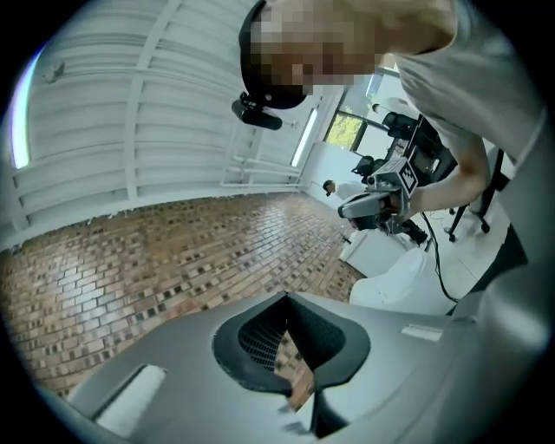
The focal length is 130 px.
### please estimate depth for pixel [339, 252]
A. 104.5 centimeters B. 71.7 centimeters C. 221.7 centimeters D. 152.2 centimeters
D.

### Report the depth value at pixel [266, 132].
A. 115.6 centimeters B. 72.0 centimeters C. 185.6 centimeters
C.

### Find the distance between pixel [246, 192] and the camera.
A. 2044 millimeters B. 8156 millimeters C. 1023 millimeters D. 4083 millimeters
A.

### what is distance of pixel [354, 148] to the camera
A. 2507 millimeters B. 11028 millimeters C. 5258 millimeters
A.

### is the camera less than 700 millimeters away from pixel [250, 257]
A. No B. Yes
A.

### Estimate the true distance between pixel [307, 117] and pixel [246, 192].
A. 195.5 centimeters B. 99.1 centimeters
A.

